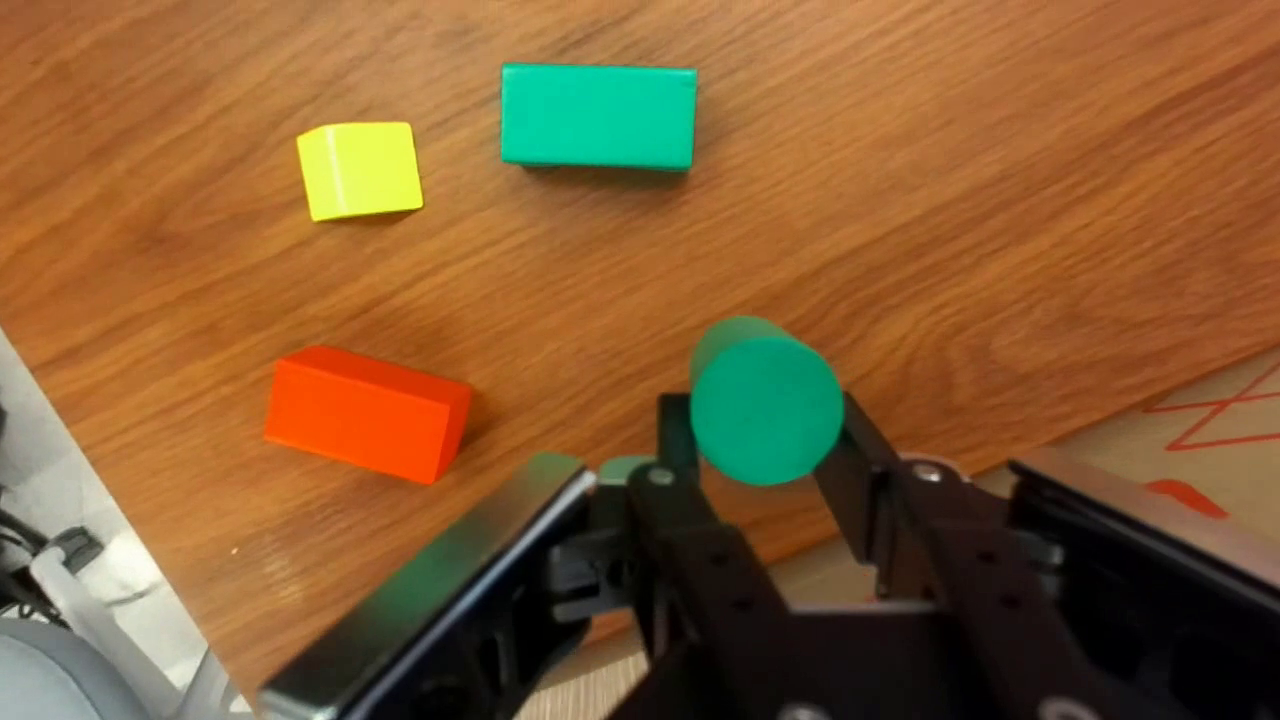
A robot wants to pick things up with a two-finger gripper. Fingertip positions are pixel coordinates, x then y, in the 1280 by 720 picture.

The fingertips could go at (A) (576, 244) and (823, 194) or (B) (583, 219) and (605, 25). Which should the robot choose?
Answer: B

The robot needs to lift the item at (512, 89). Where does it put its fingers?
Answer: [[605, 205], [608, 42]]

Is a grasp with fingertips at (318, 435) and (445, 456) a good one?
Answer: No

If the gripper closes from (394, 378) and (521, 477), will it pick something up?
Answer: No

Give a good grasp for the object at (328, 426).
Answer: [[275, 355], [496, 451]]

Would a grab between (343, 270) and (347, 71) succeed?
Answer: Yes

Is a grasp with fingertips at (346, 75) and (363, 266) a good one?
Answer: Yes

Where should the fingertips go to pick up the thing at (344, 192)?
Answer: [[339, 96], [369, 247]]

